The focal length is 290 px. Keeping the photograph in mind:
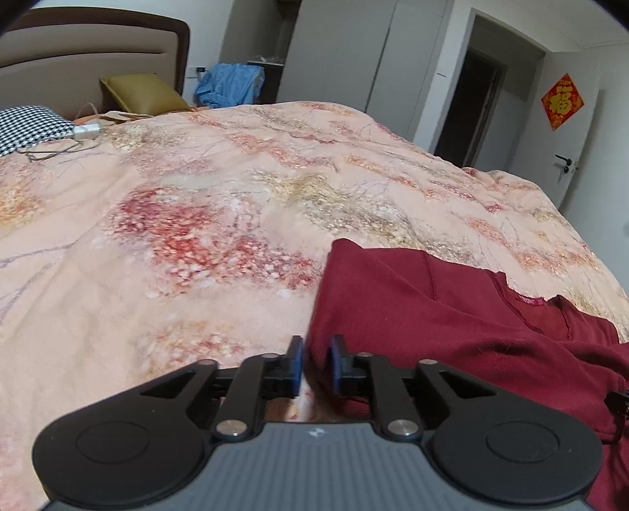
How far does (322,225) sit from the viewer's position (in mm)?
324

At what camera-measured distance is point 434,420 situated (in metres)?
0.070

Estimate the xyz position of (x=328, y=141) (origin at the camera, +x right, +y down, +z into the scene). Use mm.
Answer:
(23, -392, 812)

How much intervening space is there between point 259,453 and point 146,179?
1.288 ft

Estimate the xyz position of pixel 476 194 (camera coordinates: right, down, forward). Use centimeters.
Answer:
(49.8, -25.0, 81.8)

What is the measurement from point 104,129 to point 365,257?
0.604 m

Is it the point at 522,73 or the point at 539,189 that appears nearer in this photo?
the point at 539,189

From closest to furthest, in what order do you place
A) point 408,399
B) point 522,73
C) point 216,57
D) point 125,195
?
point 408,399
point 125,195
point 216,57
point 522,73

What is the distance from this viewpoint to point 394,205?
1.503ft

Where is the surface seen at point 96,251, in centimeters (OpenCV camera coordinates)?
(-19.6, -1.9, 20.0)

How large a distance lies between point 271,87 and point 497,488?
3.016m

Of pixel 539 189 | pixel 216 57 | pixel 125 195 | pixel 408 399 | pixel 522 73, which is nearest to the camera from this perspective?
pixel 408 399

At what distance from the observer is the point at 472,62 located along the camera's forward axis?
285.2cm

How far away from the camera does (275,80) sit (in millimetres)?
2372

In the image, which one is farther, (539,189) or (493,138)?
(493,138)

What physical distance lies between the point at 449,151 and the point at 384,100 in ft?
6.314

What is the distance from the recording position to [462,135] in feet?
11.398

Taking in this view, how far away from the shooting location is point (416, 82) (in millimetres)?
2067

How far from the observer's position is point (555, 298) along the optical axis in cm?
33.7

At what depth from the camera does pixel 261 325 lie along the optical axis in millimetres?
183

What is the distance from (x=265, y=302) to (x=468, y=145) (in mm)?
4403

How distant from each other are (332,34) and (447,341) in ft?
9.135

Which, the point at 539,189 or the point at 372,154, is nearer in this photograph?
the point at 372,154
